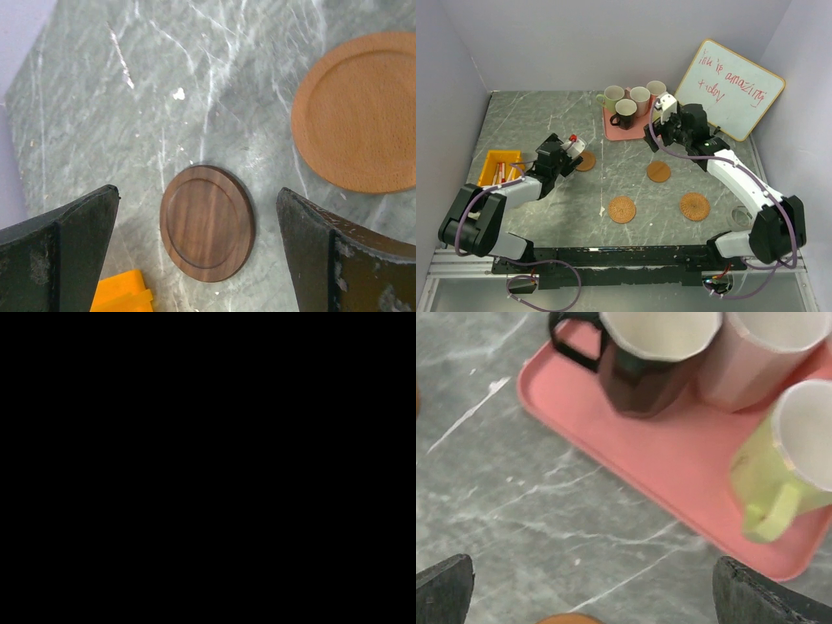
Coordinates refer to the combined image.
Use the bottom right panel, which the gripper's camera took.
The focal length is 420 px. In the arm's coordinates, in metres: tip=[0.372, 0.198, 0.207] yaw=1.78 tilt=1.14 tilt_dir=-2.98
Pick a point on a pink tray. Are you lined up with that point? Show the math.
Pink tray: pixel (692, 468)
Spot straight below the gripper: (580, 600)
Gap right in the image: about 0.101 m
Gap up in the image: about 0.119 m
Image right, in the arm's axes = (cos(yaw), sin(yaw)) = (cos(1.78), sin(1.78)) = (-0.208, 0.978)
Image up, in the arm's axes = (-sin(yaw), cos(yaw)) = (-0.978, -0.208)
Move = gap right * image right + gap up * image up = 0.101 * (-0.208, 0.978) + 0.119 * (-0.978, -0.208) = (-0.137, 0.074) m
Target = tip + move = (0.372, 0.198) + (-0.137, 0.074) = (0.235, 0.272) m
Length of the move = sqrt((-0.137)^2 + 0.074^2) = 0.156 m
Lined up (within 0.02 m)? 0.156 >= 0.02, so no
